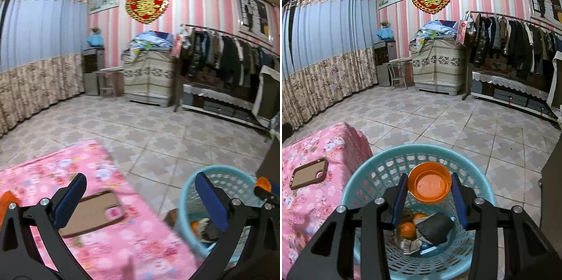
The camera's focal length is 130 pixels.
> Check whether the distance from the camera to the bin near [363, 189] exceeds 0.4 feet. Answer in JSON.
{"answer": true}
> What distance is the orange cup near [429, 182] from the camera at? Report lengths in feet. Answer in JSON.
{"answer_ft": 0.4}
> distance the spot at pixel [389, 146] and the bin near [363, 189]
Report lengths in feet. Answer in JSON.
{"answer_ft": 2.8}
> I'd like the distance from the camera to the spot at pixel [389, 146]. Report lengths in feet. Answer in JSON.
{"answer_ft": 3.5}
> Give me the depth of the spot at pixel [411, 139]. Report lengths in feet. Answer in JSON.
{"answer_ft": 3.7}
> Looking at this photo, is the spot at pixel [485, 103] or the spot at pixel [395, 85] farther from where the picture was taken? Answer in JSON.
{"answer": "spot at pixel [395, 85]"}
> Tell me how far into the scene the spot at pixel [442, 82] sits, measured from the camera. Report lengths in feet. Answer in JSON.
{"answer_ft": 6.0}
